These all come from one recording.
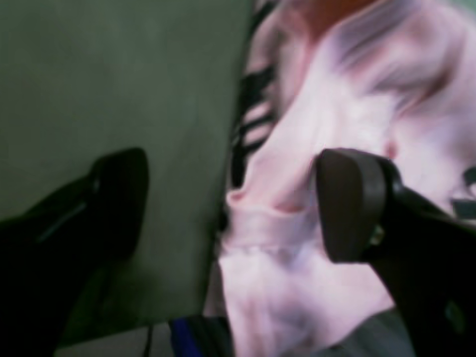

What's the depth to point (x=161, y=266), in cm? 13.6 centimeters.
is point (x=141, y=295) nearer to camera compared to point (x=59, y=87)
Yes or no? No.
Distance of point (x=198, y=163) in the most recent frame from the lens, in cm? 12.9 centimeters.
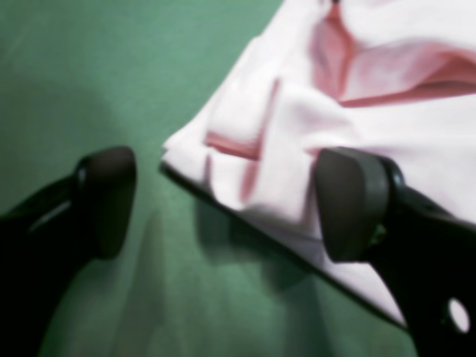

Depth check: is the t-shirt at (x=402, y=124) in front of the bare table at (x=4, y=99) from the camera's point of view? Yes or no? Yes.
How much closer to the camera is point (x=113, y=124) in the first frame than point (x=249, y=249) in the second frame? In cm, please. 3.0 centimeters.
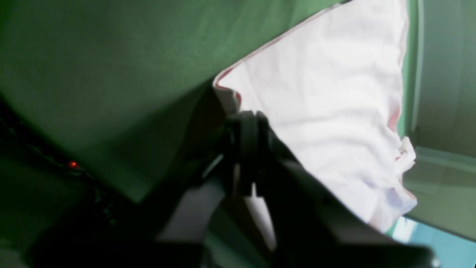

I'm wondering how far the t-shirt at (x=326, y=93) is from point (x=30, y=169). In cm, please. 28.9 centimeters.
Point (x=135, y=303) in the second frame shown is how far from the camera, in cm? 13.0 centimeters.
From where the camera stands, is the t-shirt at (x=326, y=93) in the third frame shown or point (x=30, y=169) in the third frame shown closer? Point (x=30, y=169) in the third frame shown.
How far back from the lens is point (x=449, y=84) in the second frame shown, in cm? 13.5 centimeters.
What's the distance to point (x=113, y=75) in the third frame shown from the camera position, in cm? 12.9 centimeters.
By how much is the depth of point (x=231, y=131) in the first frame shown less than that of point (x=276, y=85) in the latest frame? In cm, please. 8.4 centimeters.
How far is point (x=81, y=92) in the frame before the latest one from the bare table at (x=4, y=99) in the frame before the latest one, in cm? 4.6 centimeters.
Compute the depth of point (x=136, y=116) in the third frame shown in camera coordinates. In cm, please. 14.1 centimeters.
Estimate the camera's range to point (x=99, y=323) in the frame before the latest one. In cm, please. 12.7 centimeters.
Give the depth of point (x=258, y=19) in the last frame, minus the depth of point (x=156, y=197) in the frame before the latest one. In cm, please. 4.4 centimeters.
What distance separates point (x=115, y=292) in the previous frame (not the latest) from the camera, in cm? 13.1 centimeters.
